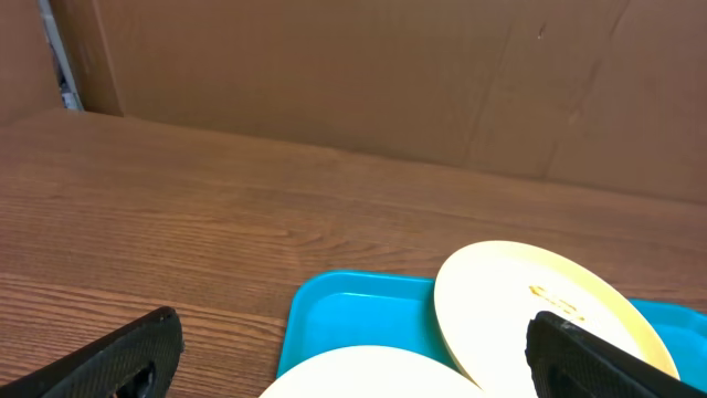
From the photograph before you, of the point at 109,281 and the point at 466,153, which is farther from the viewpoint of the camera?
the point at 466,153

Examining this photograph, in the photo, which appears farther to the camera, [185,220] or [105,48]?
[105,48]

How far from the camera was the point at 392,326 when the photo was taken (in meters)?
0.303

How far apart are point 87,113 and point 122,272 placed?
43.3 centimetres

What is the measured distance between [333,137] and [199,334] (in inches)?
16.05

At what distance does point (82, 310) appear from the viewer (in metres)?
0.278

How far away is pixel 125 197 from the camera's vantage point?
0.414 meters

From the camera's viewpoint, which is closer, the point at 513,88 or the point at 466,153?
the point at 513,88

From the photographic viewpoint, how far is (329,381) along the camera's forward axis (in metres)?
0.199

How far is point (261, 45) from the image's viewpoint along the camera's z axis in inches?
21.56

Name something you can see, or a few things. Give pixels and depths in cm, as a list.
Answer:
- yellow-green plate (530, 299): 32.8 cm

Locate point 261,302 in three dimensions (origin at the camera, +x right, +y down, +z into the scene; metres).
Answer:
(-0.081, 0.088, 0.308)

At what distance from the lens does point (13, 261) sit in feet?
1.019

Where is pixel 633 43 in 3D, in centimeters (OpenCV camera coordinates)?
(38.7, -21.8, 49.4)

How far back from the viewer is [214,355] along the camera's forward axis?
0.853 feet

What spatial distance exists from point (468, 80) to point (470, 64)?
23mm

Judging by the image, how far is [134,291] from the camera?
0.986ft

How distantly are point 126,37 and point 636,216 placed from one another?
2.779 ft
